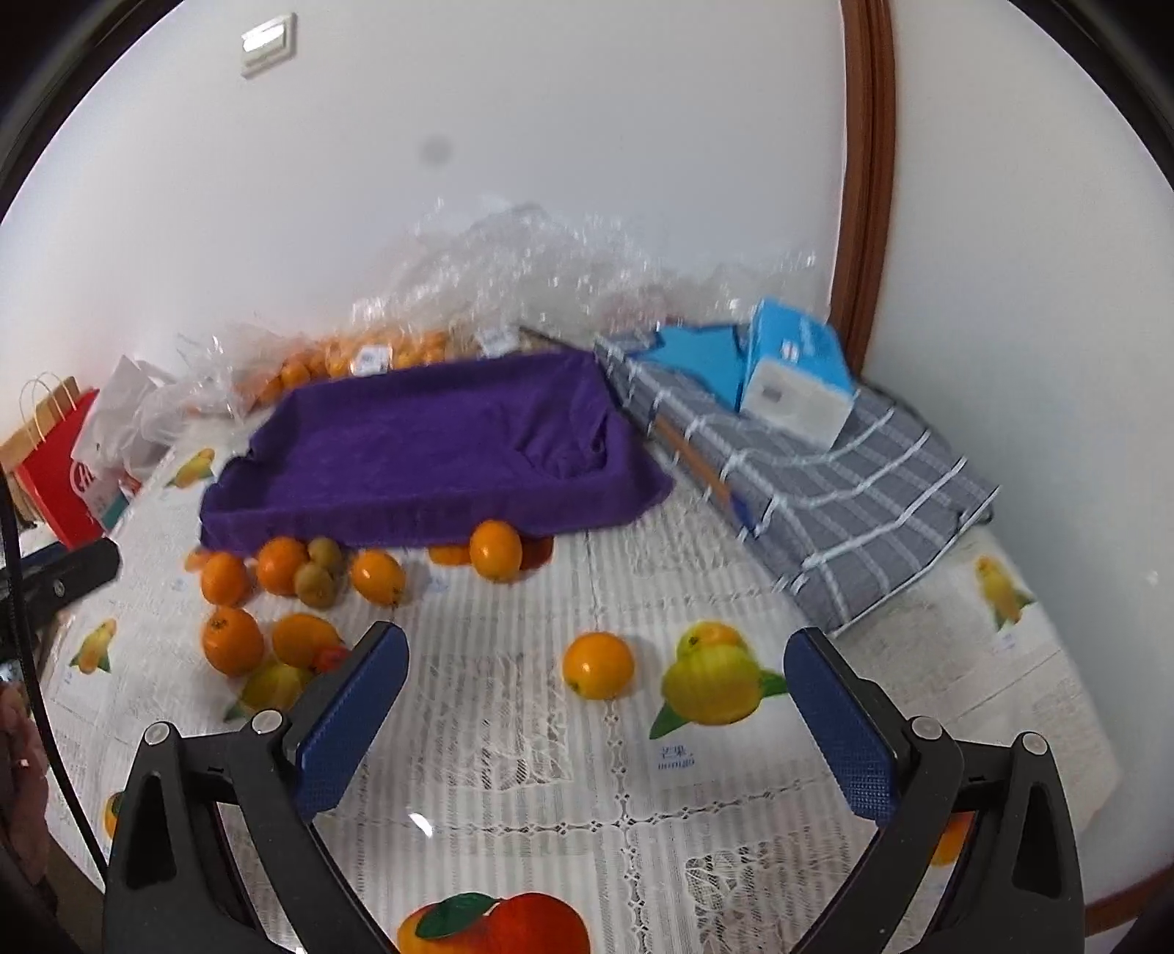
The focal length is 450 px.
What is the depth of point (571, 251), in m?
0.494
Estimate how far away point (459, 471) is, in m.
0.340
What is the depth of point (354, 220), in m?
0.446
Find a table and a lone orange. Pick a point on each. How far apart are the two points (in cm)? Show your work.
Table: at (513, 778), depth ≈ 17.5 cm
Lone orange: at (598, 665), depth ≈ 19.8 cm
Offset in the image plane ≈ 6.3 cm
Depth offset = 19.8 − 17.5 = 2.3 cm
Total distance = √(offset in the image plane² + depth offset²) = √(6.3² + 2.3²) = 6.7 cm
